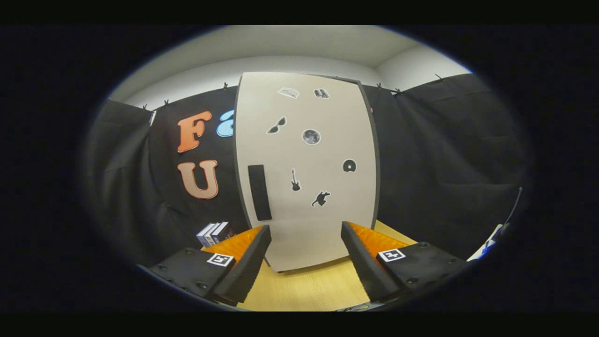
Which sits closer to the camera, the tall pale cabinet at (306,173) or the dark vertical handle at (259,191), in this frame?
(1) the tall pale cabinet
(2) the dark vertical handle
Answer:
(2)
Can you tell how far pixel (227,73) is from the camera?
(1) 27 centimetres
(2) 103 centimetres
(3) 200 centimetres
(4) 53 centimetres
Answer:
(2)
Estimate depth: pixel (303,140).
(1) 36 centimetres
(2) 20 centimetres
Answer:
(1)
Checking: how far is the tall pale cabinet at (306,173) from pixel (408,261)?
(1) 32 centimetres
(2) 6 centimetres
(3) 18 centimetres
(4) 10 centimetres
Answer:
(1)
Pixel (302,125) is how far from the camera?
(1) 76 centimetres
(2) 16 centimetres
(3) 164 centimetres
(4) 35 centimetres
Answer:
(4)
